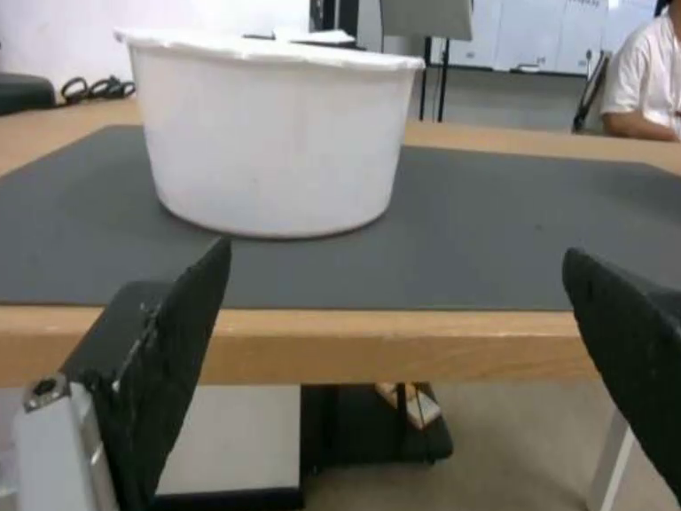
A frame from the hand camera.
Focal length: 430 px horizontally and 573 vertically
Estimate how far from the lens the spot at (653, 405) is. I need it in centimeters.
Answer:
8.7
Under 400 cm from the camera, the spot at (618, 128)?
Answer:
Yes.
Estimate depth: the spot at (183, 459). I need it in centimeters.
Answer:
104.4
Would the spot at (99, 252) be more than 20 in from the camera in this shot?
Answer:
No.
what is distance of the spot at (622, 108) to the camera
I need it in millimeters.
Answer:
1873
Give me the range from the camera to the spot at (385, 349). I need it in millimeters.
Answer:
232
